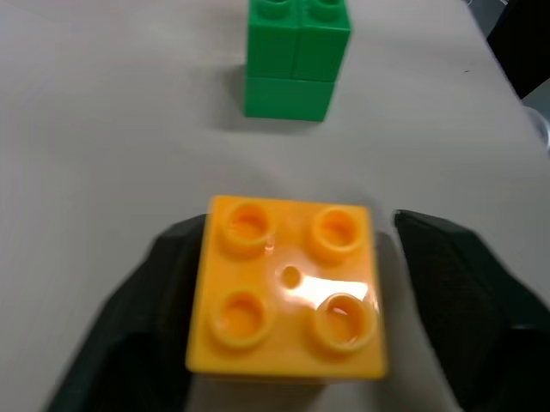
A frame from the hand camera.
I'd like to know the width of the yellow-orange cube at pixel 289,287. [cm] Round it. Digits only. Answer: 4
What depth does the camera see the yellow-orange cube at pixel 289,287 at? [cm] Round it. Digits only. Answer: 7
